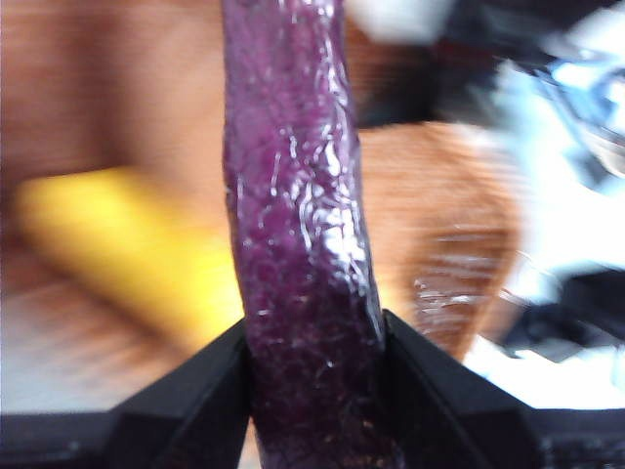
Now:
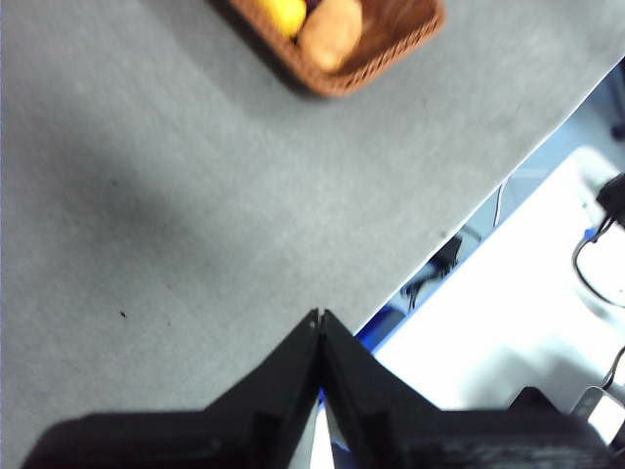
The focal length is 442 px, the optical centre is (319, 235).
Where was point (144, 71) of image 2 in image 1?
out of view
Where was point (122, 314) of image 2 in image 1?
out of view
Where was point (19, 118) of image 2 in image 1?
out of view
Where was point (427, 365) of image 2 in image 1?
out of view
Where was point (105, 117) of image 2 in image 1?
out of view
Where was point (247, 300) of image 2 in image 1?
out of view
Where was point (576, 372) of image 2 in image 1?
out of view
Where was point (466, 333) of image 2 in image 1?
out of view
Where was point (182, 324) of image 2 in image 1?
out of view
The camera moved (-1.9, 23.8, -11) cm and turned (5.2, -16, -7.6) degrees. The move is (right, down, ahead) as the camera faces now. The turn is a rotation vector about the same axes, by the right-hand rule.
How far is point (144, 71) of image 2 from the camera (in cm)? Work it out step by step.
Same point in image 1: out of view, so can't triangulate
Depth: about 44.5 cm
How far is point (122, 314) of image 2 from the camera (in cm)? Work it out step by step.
Same point in image 1: out of view, so can't triangulate
Depth: about 37.8 cm
